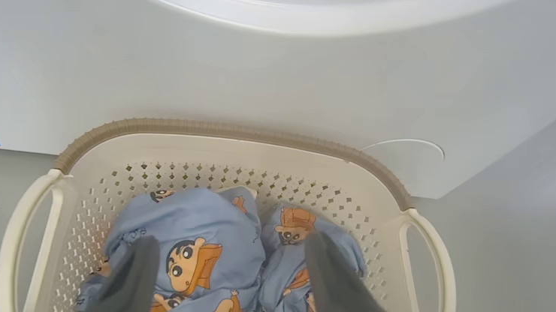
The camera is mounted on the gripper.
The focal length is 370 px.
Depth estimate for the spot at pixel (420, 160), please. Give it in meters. Around 0.397 m
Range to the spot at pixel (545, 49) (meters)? Around 0.275 m
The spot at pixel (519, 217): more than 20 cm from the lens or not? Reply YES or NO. YES
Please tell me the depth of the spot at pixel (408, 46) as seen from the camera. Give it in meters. Around 0.266 m
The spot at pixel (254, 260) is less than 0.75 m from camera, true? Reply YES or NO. YES
